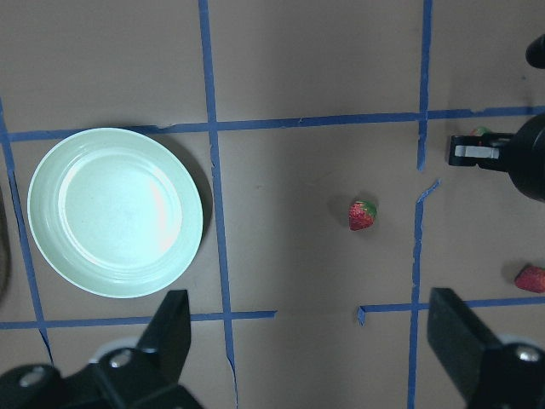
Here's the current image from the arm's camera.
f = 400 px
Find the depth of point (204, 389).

20.9 inches.

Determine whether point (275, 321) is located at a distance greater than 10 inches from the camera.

Yes.

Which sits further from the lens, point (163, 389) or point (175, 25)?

Point (175, 25).

